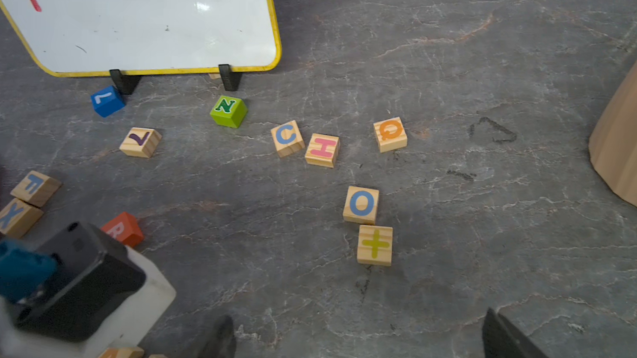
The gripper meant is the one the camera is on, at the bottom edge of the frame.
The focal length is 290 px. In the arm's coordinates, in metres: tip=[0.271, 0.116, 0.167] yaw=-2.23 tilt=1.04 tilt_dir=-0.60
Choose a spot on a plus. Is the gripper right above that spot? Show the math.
Plus: at (374, 244)
Spot straight below the gripper: (377, 354)
Offset right in the picture ≈ 0.000 m
Offset up in the picture ≈ 0.076 m
Picture right, in the arm's axes = (cos(yaw), sin(yaw)) = (cos(-2.23), sin(-2.23)) = (-0.612, -0.790)
Picture up, in the arm's axes = (-sin(yaw), cos(yaw)) = (0.790, -0.612)
Move = offset right × picture right + offset up × picture up = 0.000 × (-0.612, -0.790) + 0.076 × (0.790, -0.612) = (0.060, -0.047) m
Goal = tip + move = (0.271, 0.116) + (0.060, -0.047) = (0.331, 0.069) m
Length of the move = √(0.060² + (-0.047)²) = 0.076 m
Lined up (within 0.02 m)? 0.076 ≥ 0.02, so no
